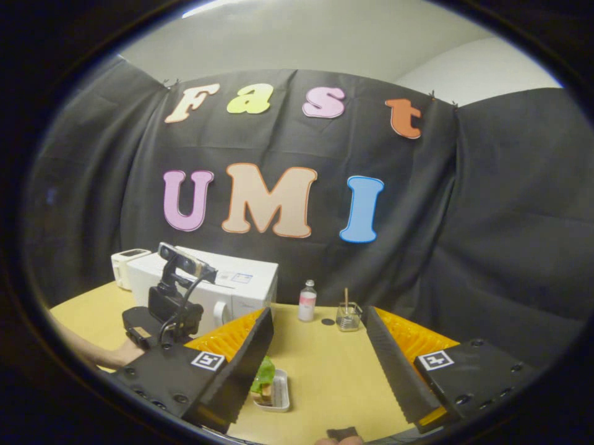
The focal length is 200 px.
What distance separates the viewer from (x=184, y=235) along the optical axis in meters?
0.82

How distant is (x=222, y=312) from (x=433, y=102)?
4.536ft

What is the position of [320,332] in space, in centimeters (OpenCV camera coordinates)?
(7.3, 46.4, 62.7)

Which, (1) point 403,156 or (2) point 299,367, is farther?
(1) point 403,156

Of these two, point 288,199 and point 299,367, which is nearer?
point 299,367

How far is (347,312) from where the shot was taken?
0.66m

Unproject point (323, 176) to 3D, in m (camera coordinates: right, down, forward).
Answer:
(0.104, -0.214, 0.783)

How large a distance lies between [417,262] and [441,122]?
838 mm

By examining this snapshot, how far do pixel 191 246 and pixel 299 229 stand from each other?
51.5cm

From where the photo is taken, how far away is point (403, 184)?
76.6 centimetres

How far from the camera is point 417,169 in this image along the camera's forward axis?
0.74 meters

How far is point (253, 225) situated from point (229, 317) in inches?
18.06

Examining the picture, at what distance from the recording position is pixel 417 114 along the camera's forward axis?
0.72m

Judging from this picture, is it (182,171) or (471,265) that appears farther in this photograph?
(182,171)

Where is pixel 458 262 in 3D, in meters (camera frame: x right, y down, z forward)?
(0.685, 0.194, 0.628)

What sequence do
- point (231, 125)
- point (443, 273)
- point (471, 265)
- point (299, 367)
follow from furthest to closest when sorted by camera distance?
point (231, 125), point (443, 273), point (471, 265), point (299, 367)

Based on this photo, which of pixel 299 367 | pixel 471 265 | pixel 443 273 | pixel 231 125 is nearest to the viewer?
pixel 299 367

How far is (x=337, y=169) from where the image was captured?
2.553 feet

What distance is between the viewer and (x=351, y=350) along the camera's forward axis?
0.51m

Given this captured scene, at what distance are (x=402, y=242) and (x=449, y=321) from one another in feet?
1.60

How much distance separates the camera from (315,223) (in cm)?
80.5

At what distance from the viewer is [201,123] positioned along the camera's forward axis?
2.630ft

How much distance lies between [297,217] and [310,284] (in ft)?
1.00
